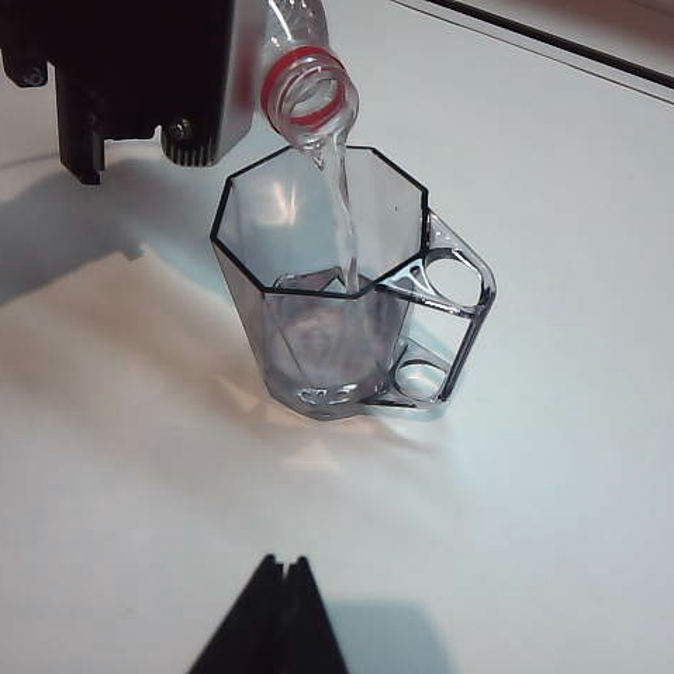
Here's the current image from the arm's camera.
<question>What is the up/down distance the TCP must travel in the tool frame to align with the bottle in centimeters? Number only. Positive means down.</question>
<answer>-4</answer>
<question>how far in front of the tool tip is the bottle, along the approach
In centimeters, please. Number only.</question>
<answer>15</answer>
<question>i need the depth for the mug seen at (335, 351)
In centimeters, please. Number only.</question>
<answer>25</answer>
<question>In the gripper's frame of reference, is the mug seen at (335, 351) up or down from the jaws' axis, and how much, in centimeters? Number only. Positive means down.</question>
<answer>5</answer>
